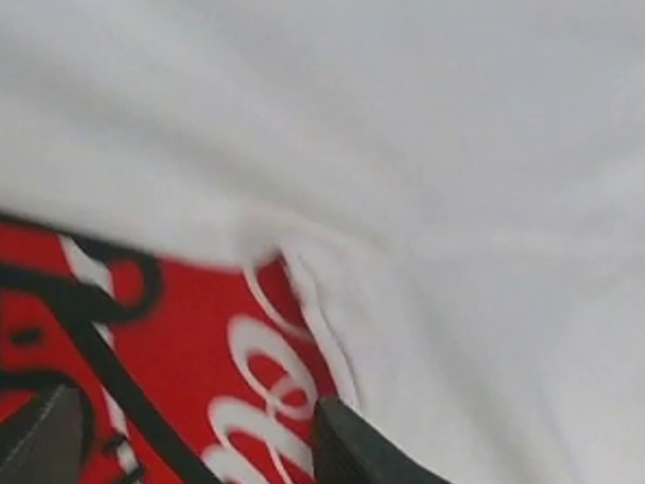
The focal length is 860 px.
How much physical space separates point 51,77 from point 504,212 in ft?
0.504

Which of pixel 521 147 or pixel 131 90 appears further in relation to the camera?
pixel 521 147

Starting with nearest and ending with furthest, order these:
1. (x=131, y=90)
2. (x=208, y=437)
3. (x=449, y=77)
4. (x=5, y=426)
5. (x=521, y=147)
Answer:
(x=5, y=426) → (x=131, y=90) → (x=208, y=437) → (x=449, y=77) → (x=521, y=147)

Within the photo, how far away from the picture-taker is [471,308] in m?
0.284

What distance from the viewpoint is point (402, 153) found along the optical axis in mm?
259

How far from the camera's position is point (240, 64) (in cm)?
22.5

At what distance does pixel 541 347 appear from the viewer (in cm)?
30.8

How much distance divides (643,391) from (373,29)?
194 mm

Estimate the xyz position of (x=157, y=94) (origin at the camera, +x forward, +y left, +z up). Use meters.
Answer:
(0.213, 0.041, 0.037)

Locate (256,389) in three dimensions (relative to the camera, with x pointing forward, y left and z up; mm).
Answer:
(246, 19, -43)

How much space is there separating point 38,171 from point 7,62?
0.026m

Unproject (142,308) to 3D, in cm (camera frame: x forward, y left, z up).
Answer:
(22.1, 4.7, -1.7)

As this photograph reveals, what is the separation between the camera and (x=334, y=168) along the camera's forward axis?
9.68 inches

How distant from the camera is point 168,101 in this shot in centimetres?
21.5

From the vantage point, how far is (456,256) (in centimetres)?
27.7

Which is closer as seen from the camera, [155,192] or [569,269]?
[155,192]

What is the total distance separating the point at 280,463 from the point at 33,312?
9.2 centimetres

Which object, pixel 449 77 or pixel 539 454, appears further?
pixel 539 454

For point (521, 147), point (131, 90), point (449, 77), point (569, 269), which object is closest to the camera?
point (131, 90)

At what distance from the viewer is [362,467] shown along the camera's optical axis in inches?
4.13

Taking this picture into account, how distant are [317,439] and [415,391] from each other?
14.4 centimetres

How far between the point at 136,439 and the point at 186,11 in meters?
0.113

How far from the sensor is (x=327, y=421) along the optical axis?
126 mm
